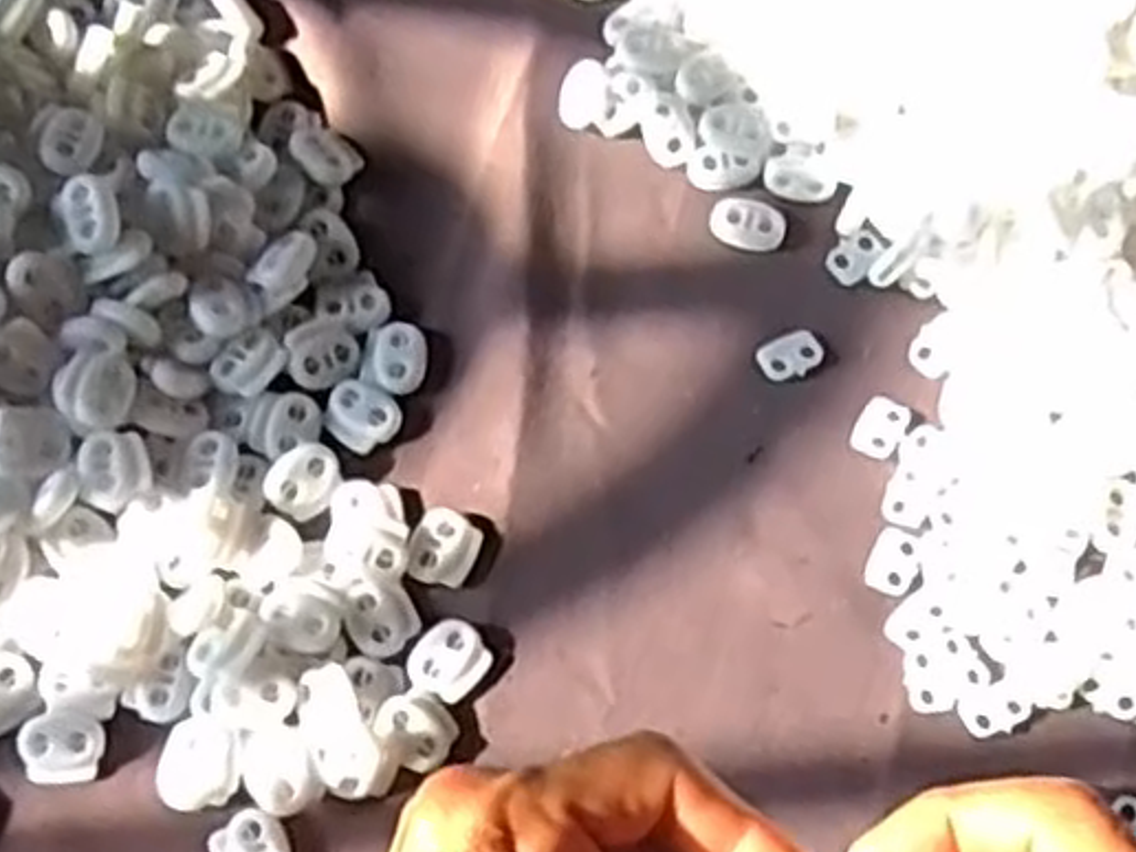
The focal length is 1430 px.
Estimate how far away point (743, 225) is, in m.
0.438
